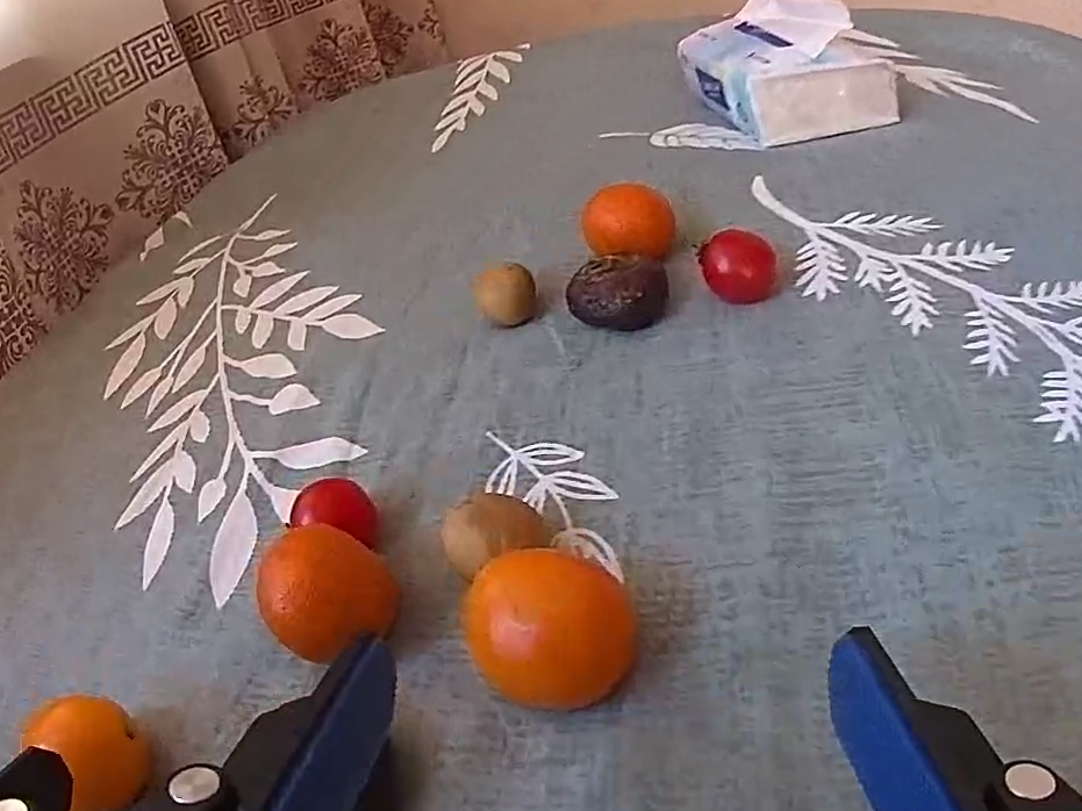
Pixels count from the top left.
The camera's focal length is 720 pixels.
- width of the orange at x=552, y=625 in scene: 0.040 m
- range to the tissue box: 0.344 m
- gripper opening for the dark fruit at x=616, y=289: 0.038 m
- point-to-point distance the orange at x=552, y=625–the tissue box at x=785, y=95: 0.319 m
